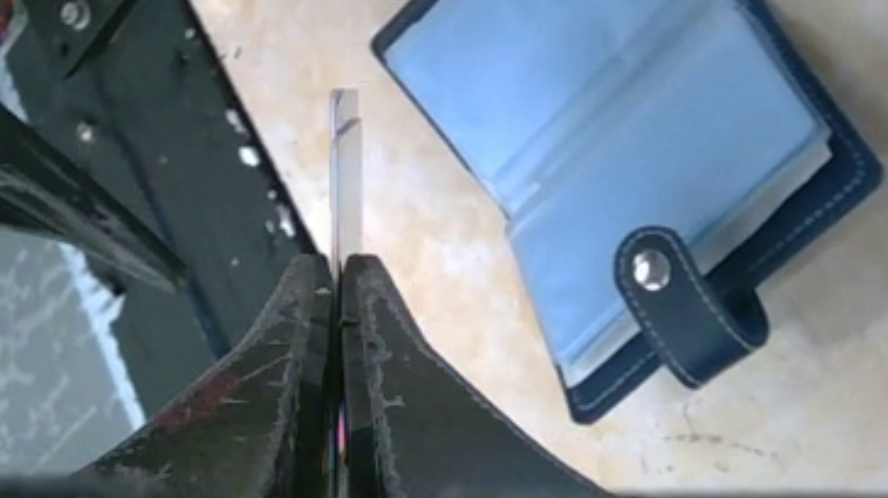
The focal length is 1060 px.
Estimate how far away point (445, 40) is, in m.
0.346
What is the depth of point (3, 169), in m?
0.191
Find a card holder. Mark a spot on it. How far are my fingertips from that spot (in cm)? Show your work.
Where the fingertips would meet: at (340, 278), depth ≈ 14.9 cm
Card holder: at (530, 57), depth ≈ 32.7 cm
Ahead = object depth − fingertip depth = 32.7 − 14.9 = 17.8 cm
Right of the fingertips ≈ 5.4 cm
Down from the fingertips ≈ -4.3 cm
Distance = √(ahead² + right² + down²) = √(17.8² + 5.4² + (-4.3)²) = 19.1 cm
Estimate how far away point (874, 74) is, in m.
0.272
